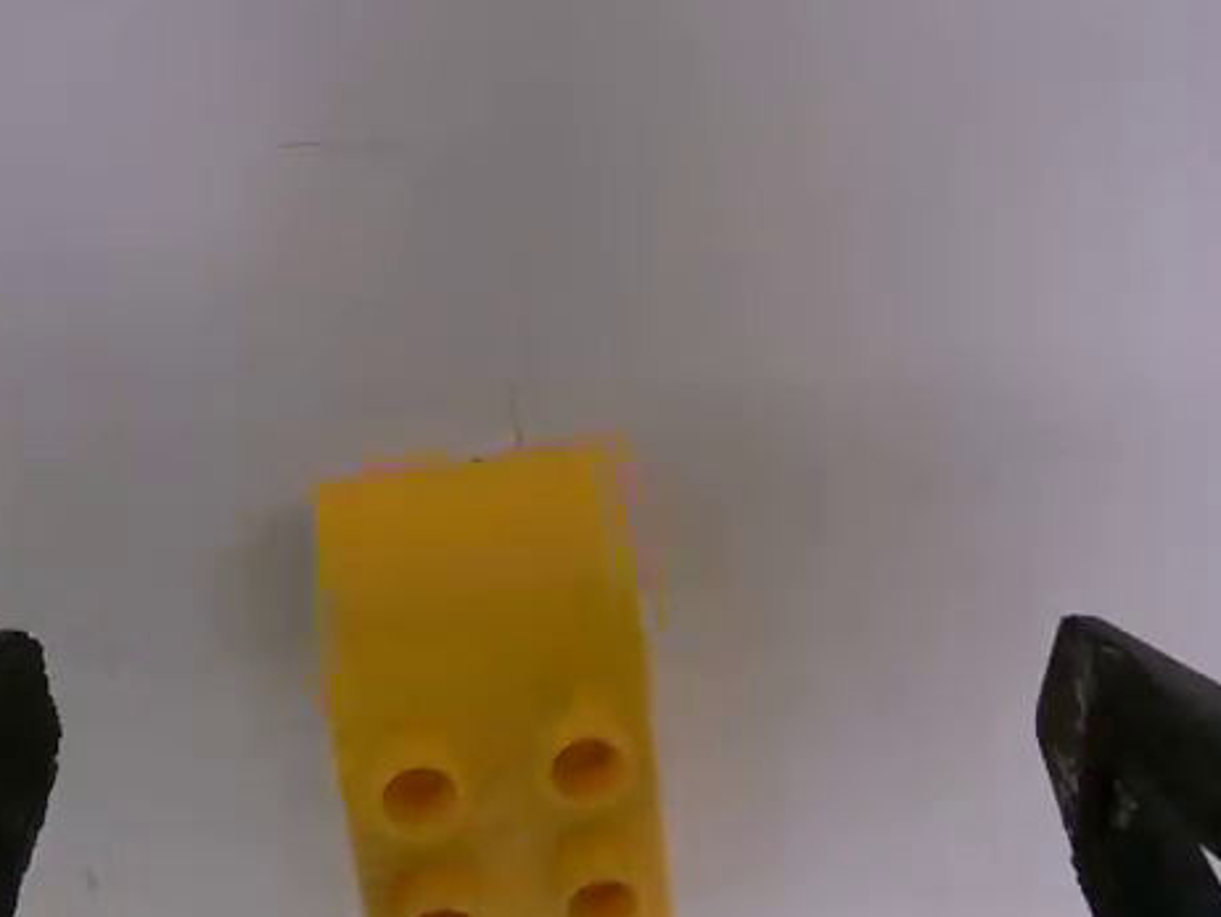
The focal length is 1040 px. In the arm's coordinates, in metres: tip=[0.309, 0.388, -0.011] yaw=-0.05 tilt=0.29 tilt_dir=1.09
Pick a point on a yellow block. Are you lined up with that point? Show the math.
Yellow block: at (492, 640)
Going straight down, the gripper lands at: (542, 685)
Error right in the image ≈ -0.005 m
Error up in the image ≈ 0.006 m
Image right, in the arm's axes = (cos(yaw), sin(yaw)) = (cos(-0.05), sin(-0.05)) = (0.999, -0.050)
Image up, in the arm's axes = (-sin(yaw), cos(yaw)) = (0.050, 0.999)
Move = error right × image right + error up × image up = -0.005 × (0.999, -0.050) + 0.006 × (0.050, 0.999) = (-0.005, 0.006) m
New position = tip + move = (0.309, 0.388) + (-0.005, 0.006) = (0.304, 0.394) m
Distance to move = √((-0.005)² + 0.006²) = 0.008 m
Lined up (within 0.02 m)? 0.008 < 0.02, so yes
